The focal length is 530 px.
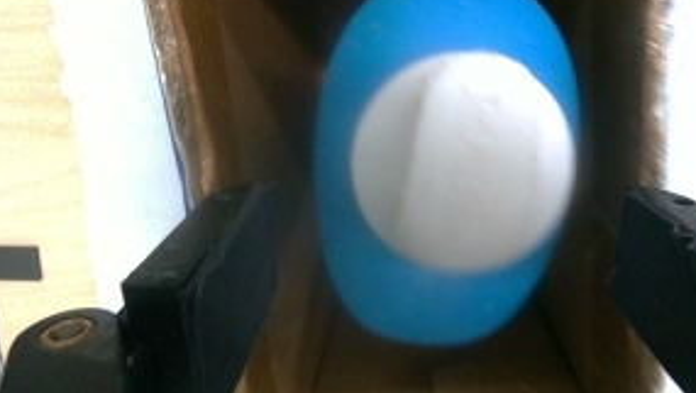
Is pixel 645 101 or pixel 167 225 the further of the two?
pixel 167 225

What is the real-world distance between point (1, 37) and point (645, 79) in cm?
32.6

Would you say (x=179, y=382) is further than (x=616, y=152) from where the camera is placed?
No

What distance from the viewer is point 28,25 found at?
0.976 feet

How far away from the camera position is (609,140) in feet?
0.382

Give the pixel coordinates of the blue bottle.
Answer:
[448, 159]

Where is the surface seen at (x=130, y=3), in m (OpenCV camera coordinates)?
(-0.110, -0.098, 0.276)

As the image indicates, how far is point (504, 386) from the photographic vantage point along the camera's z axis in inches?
6.36

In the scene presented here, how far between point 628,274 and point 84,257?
315mm

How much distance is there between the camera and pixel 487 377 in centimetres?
16.7

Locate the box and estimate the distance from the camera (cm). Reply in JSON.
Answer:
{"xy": [242, 72], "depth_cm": 14.5}

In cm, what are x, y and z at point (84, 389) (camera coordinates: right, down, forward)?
(-2.7, 2.0, 5.7)

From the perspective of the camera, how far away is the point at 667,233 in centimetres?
7.6

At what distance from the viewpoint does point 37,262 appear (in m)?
0.331

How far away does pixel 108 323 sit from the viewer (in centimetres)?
6.7

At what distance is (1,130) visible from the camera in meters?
0.315

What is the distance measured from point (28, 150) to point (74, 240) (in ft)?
0.188

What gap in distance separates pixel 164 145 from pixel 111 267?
80 millimetres

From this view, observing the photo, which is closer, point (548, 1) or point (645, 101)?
point (645, 101)
